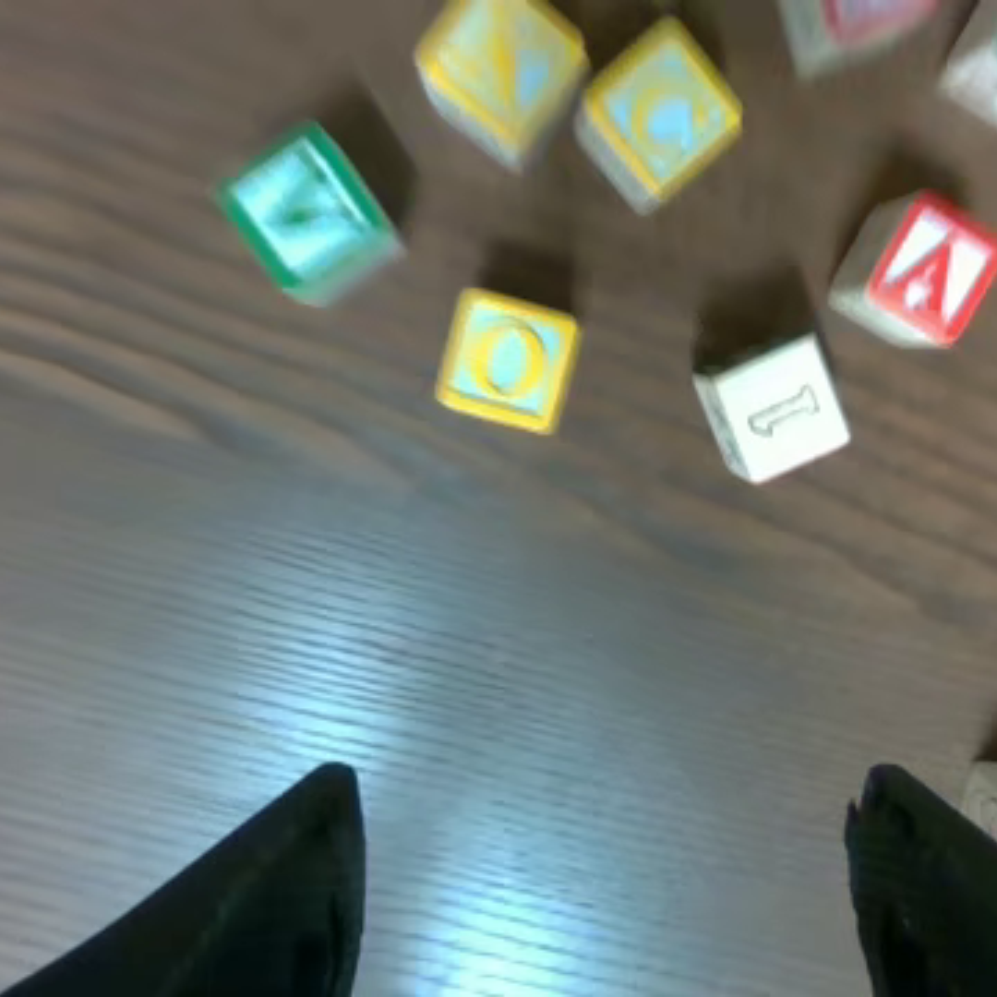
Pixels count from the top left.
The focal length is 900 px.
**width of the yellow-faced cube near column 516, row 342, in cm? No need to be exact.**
About 3 centimetres

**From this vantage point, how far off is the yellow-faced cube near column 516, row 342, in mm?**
About 226 millimetres

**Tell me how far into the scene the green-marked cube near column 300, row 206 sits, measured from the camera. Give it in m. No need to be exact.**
About 0.22 metres

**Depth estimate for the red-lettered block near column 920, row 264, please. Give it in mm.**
About 234 millimetres

